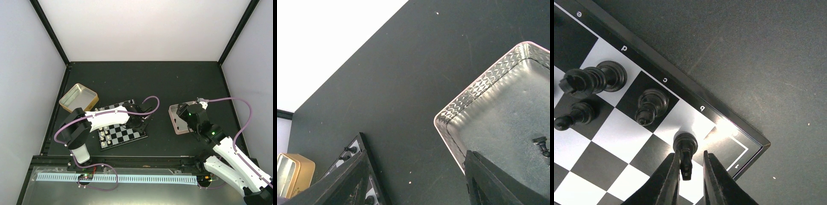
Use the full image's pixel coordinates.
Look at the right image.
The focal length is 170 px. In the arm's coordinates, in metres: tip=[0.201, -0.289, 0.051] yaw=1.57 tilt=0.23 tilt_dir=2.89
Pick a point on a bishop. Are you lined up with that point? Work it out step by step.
Bishop: at (651, 104)
Spot straight below the gripper: (692, 161)
Gap right in the image ~ -0.022 m
Gap up in the image ~ 0.032 m
Image right, in the arm's axes = (cos(yaw), sin(yaw)) = (cos(1.57), sin(1.57)) = (0.001, 1.000)
Image up, in the arm's axes = (-sin(yaw), cos(yaw)) = (-1.000, 0.001)
Move = gap right * image right + gap up * image up = -0.022 * (0.001, 1.000) + 0.032 * (-1.000, 0.001) = (-0.032, -0.022) m
New position = tip + move = (0.201, -0.289) + (-0.032, -0.022) = (0.169, -0.311) m
Distance to move = sqrt((-0.032)**2 + (-0.022)**2) = 0.039 m
Lined up (within 0.02 m)? 0.039 >= 0.02, so no
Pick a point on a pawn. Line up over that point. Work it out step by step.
Pawn: at (576, 115)
Spot straight below the gripper: (692, 161)
Gap right in the image ~ -0.070 m
Gap up in the image ~ 0.024 m
Image right, in the arm's axes = (cos(yaw), sin(yaw)) = (cos(1.57), sin(1.57)) = (0.001, 1.000)
Image up, in the arm's axes = (-sin(yaw), cos(yaw)) = (-1.000, 0.001)
Move = gap right * image right + gap up * image up = -0.070 * (0.001, 1.000) + 0.024 * (-1.000, 0.001) = (-0.024, -0.070) m
New position = tip + move = (0.201, -0.289) + (-0.024, -0.070) = (0.177, -0.359) m
Distance to move = sqrt((-0.024)**2 + (-0.070)**2) = 0.074 m
Lined up already (within 0.02 m)? 0.074 >= 0.02, so no
